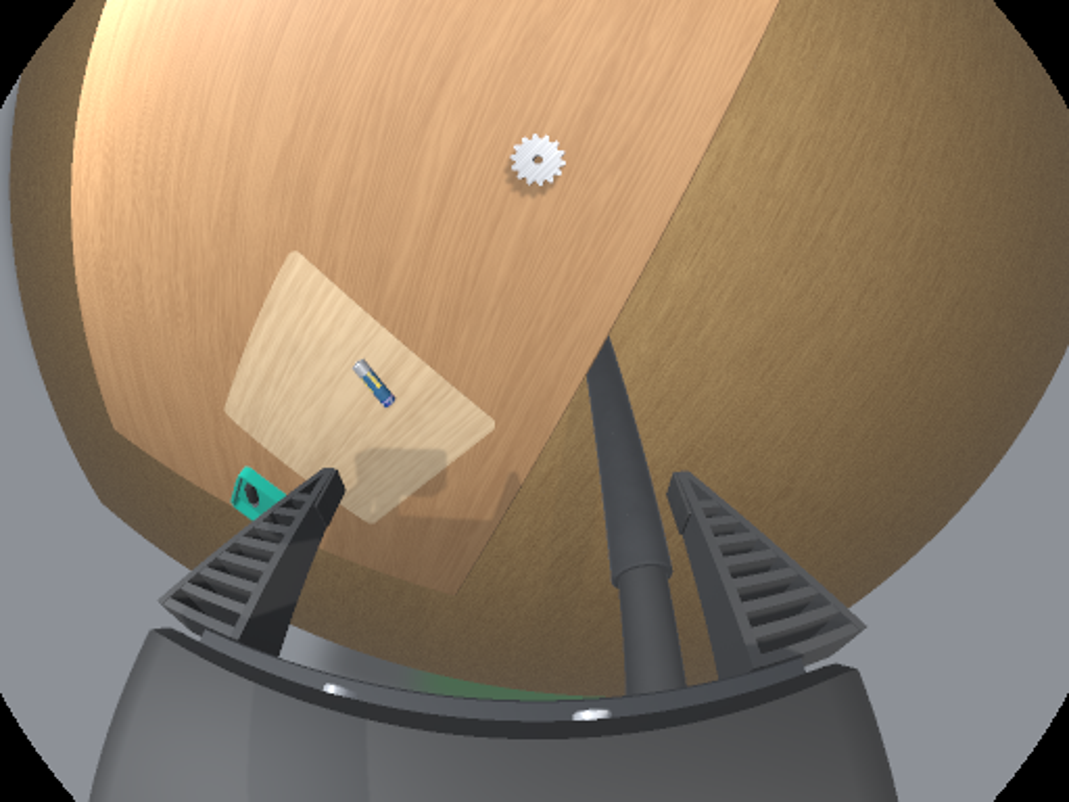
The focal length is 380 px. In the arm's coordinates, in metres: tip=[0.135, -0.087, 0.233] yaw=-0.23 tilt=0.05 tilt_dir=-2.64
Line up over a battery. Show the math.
Battery: at (374, 383)
Spot straight below the gripper: (534, 270)
Gap right in the picture ~ -0.147 m
Gap up in the picture ~ -0.095 m
Picture right, in the arm's axes = (cos(yaw), sin(yaw)) = (cos(-0.23), sin(-0.23)) = (0.974, -0.228)
Picture up, in the arm's axes = (-sin(yaw), cos(yaw)) = (0.228, 0.974)
Move = gap right * picture right + gap up * picture up = -0.147 * (0.974, -0.228) + (-0.095) * (0.228, 0.974) = (-0.165, -0.059) m
Target = tip + move = (0.135, -0.087) + (-0.165, -0.059) = (-0.030, -0.146) m
Length of the move = sqrt((-0.165)**2 + (-0.059)**2) = 0.175 m
Lined up before the move (within 0.02 m)? 0.175 >= 0.02, so no
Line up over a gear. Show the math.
Gear: at (531, 168)
Spot straight below the gripper: (534, 270)
Gap right in the picture ~ 0.000 m
Gap up in the picture ~ 0.079 m
Picture right, in the arm's axes = (cos(yaw), sin(yaw)) = (cos(-0.23), sin(-0.23)) = (0.974, -0.228)
Picture up, in the arm's axes = (-sin(yaw), cos(yaw)) = (0.228, 0.974)
Move = gap right * picture right + gap up * picture up = 0.000 * (0.974, -0.228) + 0.079 * (0.228, 0.974) = (0.018, 0.077) m
Target = tip + move = (0.135, -0.087) + (0.018, 0.077) = (0.153, -0.010) m
Length of the move = sqrt(0.018**2 + 0.077**2) = 0.079 m
Lined up before the move (within 0.02 m)? 0.079 >= 0.02, so no
